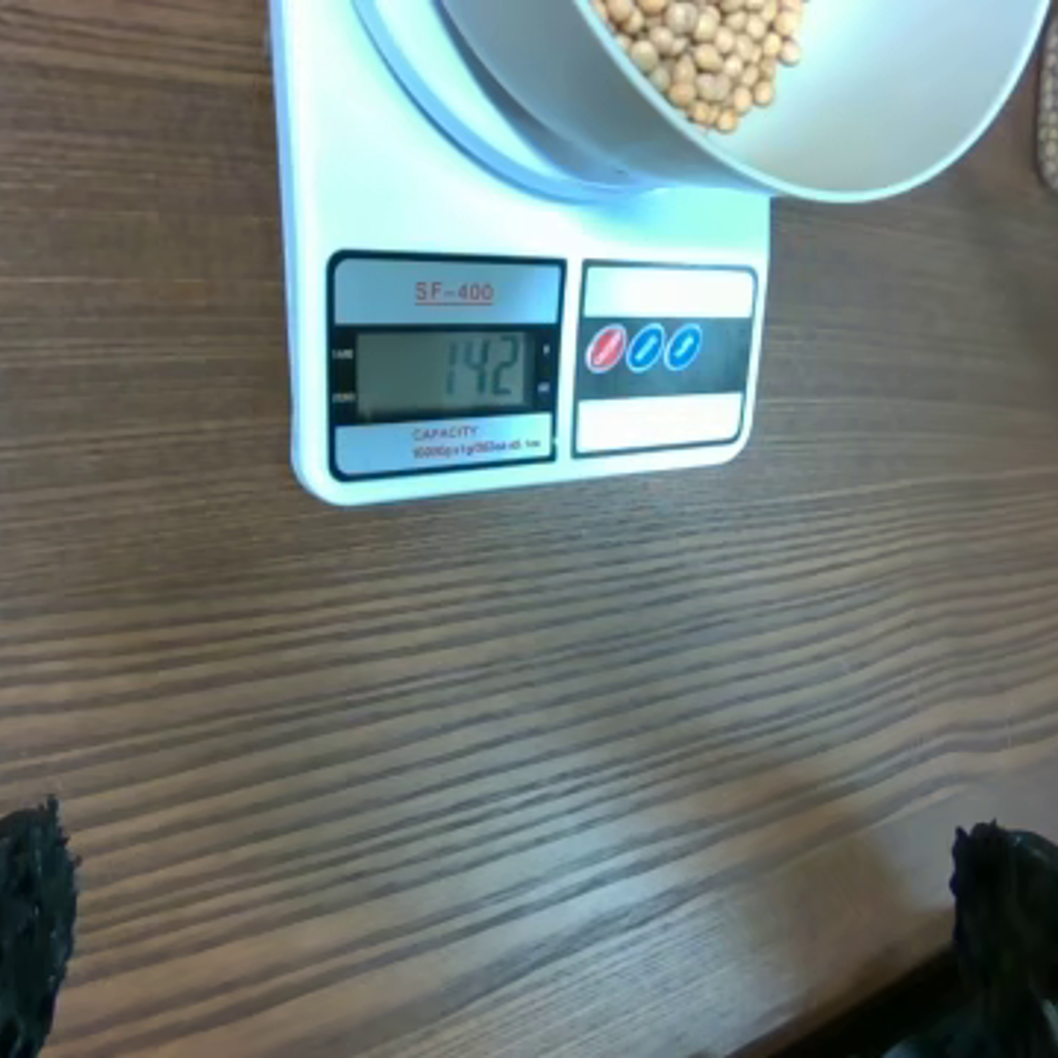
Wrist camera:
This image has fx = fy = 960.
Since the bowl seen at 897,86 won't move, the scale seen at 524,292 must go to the right in the image to meet it.
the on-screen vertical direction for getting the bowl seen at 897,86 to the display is down
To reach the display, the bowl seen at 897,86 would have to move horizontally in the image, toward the left.
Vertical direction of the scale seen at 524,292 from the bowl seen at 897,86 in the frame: down
